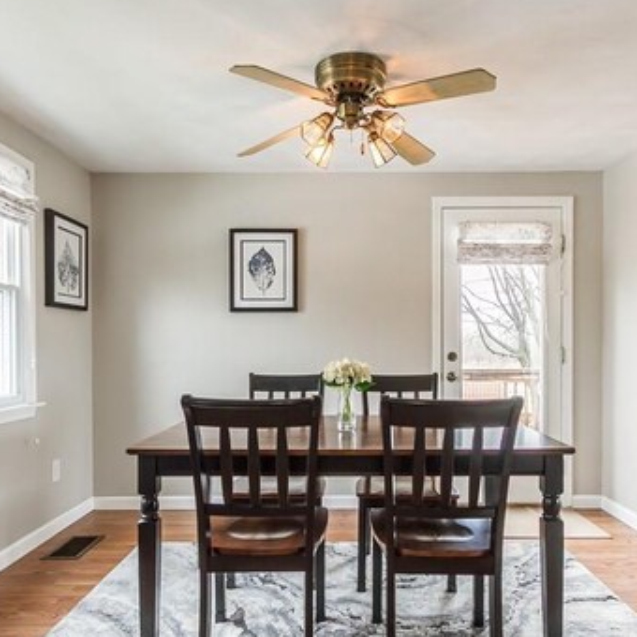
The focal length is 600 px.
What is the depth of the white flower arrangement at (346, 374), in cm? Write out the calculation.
Edges: (321, 372), (372, 378)
Real size: about 21.6 cm
Size in pixels = sqrt((372 - 321)^2 + (378 - 372)^2) = 51 px
Depth = focal length * real size / size in pixels = 600 * 21.6 / 51 = 254.1 cm
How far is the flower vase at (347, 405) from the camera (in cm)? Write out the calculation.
Edges: (348, 384), (346, 432)
Real size: about 21.2 cm
Size in pixels = sqrt((348 - 346)^2 + (432 - 384)^2) = 48 px
Depth = focal length * real size / size in pixels = 600 * 21.2 / 48 = 265.0 cm
